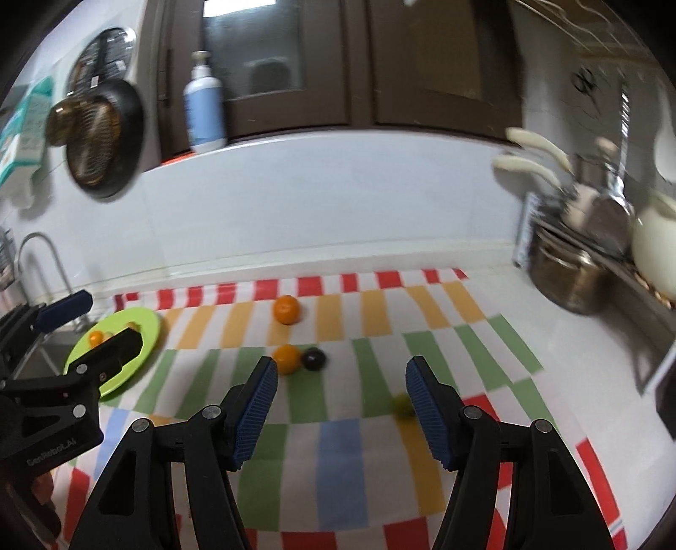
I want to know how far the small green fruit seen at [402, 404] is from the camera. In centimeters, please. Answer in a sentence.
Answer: The depth of the small green fruit seen at [402, 404] is 23.8 cm.
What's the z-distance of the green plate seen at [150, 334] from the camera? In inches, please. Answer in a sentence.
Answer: The green plate seen at [150, 334] has a depth from the camera of 12.4 in.
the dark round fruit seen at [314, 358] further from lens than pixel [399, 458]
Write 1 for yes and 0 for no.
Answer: 1
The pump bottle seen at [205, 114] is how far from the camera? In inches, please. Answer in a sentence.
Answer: The pump bottle seen at [205, 114] sits 11.7 in from the camera.
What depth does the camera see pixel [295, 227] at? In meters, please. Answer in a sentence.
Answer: Relative to the camera, pixel [295, 227] sits at a depth of 0.413 m.
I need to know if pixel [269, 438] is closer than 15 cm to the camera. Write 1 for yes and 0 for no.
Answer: 0
